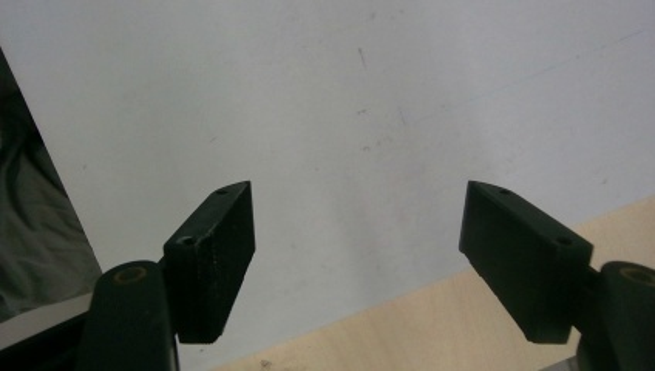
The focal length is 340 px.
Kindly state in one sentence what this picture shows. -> The picture shows an open black gripper, holding nothing, above a scuffed whitish surface with a light wood-coloured area beside it.
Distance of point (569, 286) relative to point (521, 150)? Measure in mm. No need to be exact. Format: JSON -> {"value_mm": 218}
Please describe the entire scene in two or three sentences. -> Two black gripper fingers extend into view from the lower left and lower right, with an empty gap between them. Beneath them is a flat, whitish surface bearing faint scuffs and marks, bordered by a light wood-coloured surface at the lower right. Dark, wrinkled material that resembles fabric is visible along the left edge.
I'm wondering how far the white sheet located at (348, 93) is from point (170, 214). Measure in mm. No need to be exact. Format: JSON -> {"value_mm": 158}
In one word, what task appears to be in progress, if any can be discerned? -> None
